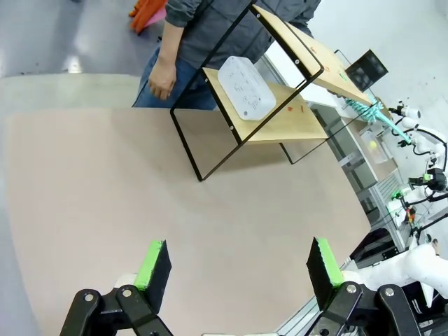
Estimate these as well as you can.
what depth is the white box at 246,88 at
Approx. 480 millimeters.

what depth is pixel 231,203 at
Approx. 619 millimeters.

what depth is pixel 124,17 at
Approx. 2207 millimeters.

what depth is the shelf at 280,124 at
Approx. 599 millimeters.

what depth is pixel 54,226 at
Approx. 355 millimeters.

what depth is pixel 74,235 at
Approx. 370 millimeters.

